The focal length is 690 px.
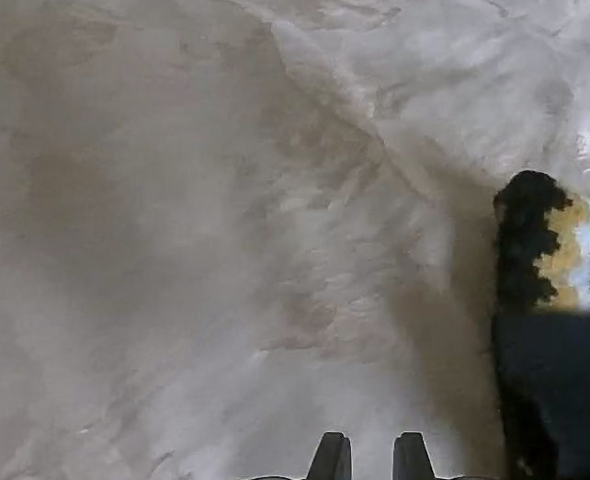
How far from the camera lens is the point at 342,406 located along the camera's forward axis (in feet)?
0.67

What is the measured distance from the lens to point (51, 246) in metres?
0.23

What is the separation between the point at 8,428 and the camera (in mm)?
186

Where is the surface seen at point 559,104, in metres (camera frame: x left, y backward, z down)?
(-0.125, -0.305, -0.067)

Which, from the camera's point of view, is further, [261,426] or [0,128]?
[0,128]

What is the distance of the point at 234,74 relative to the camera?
0.943 ft

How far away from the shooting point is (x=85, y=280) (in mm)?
220

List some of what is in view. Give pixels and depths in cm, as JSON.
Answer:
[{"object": "white bed cover", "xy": [106, 140], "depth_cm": 25.8}]

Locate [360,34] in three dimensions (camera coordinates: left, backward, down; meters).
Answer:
(-0.030, -0.319, -0.100)

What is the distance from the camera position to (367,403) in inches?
8.05

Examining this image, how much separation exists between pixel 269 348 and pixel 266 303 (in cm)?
1.6

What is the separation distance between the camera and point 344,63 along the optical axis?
302mm

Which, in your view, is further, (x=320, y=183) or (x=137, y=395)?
(x=320, y=183)

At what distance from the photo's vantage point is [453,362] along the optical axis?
8.41 inches

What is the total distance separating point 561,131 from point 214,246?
0.551ft

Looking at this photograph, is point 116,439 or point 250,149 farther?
point 250,149

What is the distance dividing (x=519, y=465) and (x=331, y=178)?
0.412 ft

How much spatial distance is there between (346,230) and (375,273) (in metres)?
0.02
